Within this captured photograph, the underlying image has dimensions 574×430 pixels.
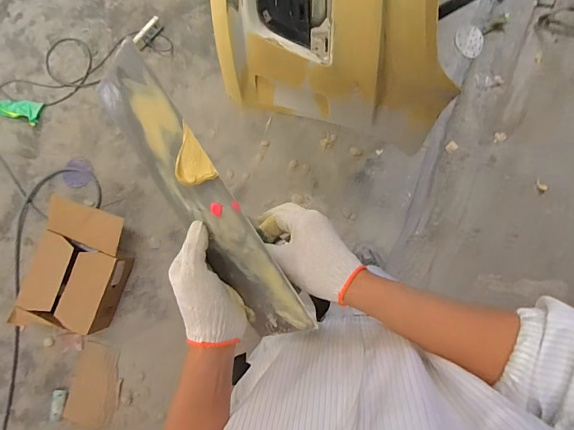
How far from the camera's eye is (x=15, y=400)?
1384mm

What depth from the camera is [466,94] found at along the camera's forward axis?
1527 mm

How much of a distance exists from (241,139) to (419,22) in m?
1.009

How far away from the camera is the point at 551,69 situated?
152.9 centimetres

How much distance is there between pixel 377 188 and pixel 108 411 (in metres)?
1.417

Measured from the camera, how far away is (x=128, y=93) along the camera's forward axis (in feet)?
1.137

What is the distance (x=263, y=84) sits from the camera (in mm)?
732

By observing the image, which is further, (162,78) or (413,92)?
(162,78)

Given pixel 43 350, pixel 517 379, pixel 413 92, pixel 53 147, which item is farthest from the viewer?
pixel 53 147

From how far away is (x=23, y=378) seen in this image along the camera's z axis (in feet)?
4.622

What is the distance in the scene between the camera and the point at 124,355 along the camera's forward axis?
57.01 inches

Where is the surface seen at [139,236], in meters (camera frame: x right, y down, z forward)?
(-0.648, 0.089, 1.499)

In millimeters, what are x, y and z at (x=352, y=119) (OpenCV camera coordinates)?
(144, -217, 786)

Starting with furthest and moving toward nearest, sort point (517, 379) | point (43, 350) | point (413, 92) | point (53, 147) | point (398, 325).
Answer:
point (53, 147), point (43, 350), point (413, 92), point (398, 325), point (517, 379)

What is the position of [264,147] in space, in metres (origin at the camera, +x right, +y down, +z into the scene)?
(-0.105, -0.304, 1.526)

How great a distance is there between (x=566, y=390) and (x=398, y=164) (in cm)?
124.1

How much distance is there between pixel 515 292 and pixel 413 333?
1.269m

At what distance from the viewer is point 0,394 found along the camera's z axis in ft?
4.605

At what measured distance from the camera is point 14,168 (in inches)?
61.54

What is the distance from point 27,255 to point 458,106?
1991 mm

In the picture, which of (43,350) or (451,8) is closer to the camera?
(451,8)

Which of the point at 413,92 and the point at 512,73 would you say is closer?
the point at 413,92

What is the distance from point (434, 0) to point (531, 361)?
0.586 m
